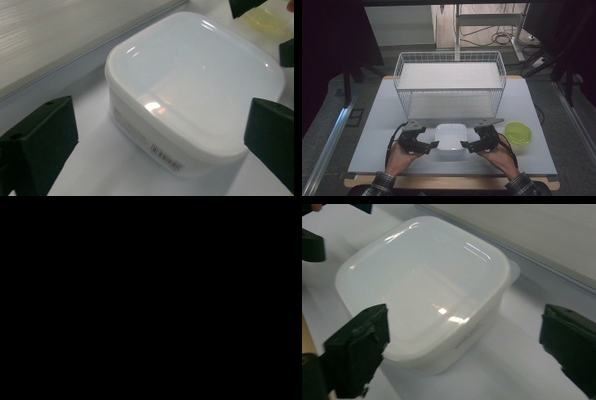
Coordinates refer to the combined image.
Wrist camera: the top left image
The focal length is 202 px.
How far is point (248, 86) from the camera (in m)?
0.150
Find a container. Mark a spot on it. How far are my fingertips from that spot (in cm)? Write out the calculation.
Where the fingertips would meet: at (165, 115), depth ≈ 11.2 cm
Container: at (192, 87), depth ≈ 13.9 cm
Ahead = object depth − fingertip depth = 13.9 − 11.2 = 2.7 cm
Right of the fingertips ≈ 2.1 cm
Down from the fingertips ≈ -1.8 cm
Total distance = √(ahead² + right² + down²) = √(2.7² + 2.1² + (-1.8)²) = 3.9 cm
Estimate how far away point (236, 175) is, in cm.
17.9
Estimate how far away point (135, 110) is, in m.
0.126
